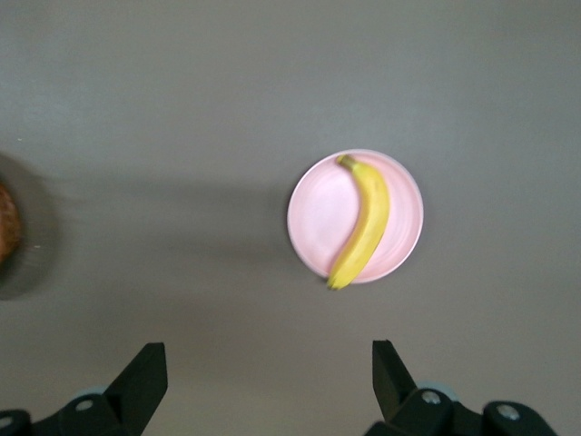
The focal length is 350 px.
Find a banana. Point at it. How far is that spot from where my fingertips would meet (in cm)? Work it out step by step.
Where the fingertips would meet: pixel (269, 347), depth ≈ 16.4 cm
Banana: pixel (365, 222), depth ≈ 49.3 cm
Ahead = object depth − fingertip depth = 49.3 − 16.4 = 32.9 cm
Right of the fingertips ≈ 11.3 cm
Down from the fingertips ≈ -5.5 cm
Distance = √(ahead² + right² + down²) = √(32.9² + 11.3² + (-5.5)²) = 35.2 cm
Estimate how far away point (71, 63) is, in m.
0.52
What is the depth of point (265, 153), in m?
0.53
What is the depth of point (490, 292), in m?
0.55
